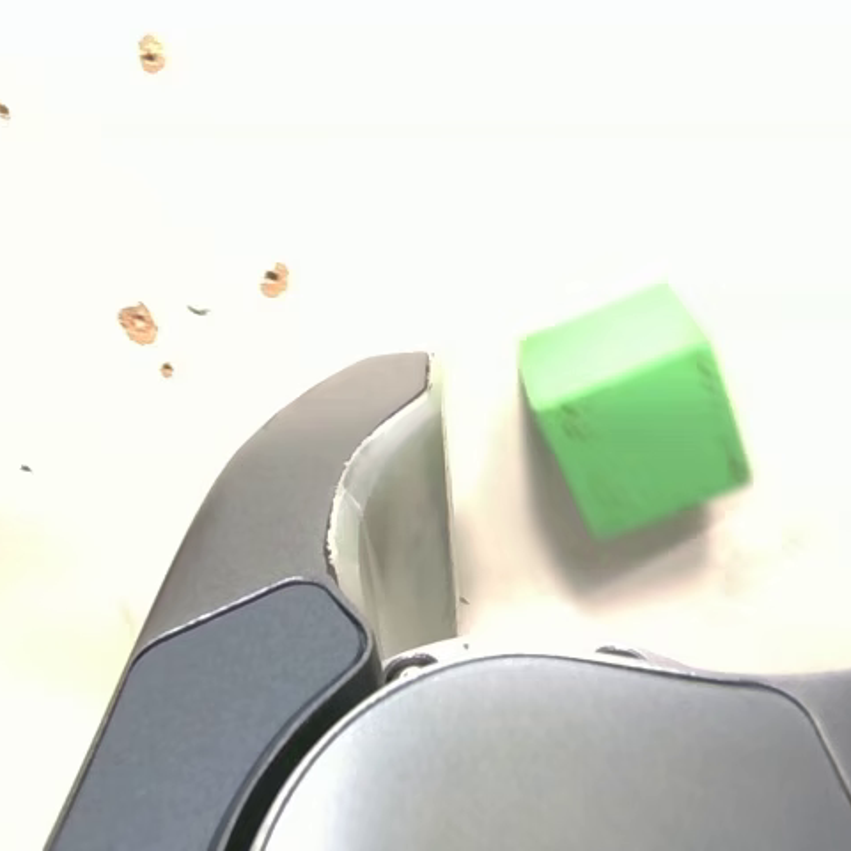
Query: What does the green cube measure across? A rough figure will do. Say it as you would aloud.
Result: four centimetres
